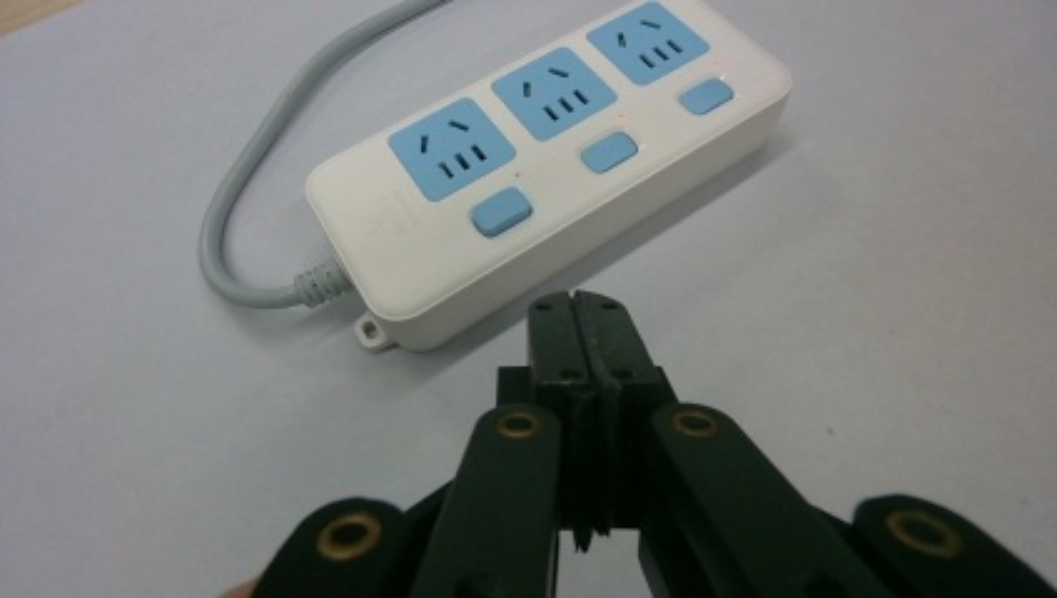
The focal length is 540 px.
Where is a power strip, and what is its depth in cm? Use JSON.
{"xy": [474, 198], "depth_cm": 17.4}
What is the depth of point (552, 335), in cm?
9.7
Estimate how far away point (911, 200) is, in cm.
20.1
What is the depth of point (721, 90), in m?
0.19
